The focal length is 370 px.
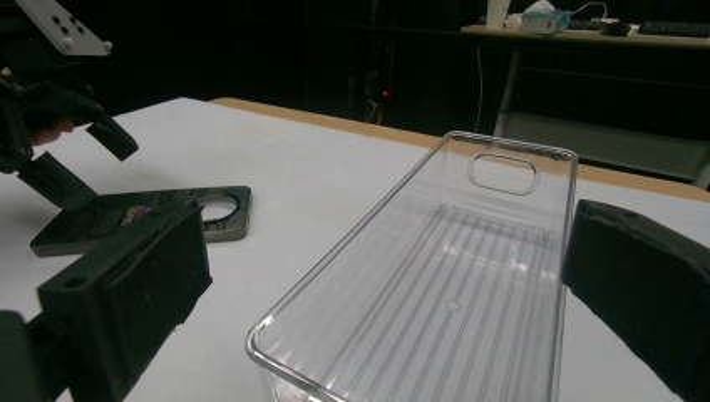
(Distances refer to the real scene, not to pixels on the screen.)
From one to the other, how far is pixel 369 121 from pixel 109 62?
4.250 feet

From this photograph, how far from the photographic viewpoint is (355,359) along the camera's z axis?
20.5 centimetres

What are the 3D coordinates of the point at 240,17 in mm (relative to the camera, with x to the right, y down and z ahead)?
(-464, -748, 1479)

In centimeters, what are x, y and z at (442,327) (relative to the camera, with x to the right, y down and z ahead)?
(5.5, 7.8, 22.5)

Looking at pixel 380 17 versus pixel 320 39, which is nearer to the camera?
pixel 320 39

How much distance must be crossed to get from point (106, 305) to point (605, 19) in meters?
1.788

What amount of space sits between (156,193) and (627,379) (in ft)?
1.255

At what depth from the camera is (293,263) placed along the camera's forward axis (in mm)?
277

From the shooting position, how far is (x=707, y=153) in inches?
53.47

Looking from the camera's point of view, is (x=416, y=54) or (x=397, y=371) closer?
(x=397, y=371)

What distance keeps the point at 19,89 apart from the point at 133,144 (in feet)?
0.316

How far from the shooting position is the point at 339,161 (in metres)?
0.439

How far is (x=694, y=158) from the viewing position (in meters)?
1.393

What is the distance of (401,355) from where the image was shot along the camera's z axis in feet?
0.678

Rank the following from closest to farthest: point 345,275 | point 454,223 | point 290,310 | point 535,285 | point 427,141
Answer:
1. point 290,310
2. point 345,275
3. point 535,285
4. point 454,223
5. point 427,141

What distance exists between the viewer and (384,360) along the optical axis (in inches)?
8.01

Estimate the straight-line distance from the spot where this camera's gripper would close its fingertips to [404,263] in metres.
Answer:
0.171

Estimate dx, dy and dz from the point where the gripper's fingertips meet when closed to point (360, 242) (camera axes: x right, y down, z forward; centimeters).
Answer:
(-0.5, 1.6, 8.4)

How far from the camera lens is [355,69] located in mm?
1997

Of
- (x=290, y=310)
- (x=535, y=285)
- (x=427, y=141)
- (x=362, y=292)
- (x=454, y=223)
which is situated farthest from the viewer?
(x=427, y=141)

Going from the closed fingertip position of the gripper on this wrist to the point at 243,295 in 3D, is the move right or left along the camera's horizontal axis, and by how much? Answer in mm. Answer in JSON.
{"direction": "left", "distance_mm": 84}

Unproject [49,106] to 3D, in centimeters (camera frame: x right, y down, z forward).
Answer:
(-24.0, -7.4, 28.5)

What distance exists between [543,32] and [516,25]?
0.513ft

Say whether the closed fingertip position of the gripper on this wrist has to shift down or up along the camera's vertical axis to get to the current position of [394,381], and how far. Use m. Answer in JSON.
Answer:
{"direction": "down", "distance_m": 0.089}

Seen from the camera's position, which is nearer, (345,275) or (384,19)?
(345,275)

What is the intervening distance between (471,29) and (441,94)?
49.8 cm

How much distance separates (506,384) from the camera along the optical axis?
19.2cm
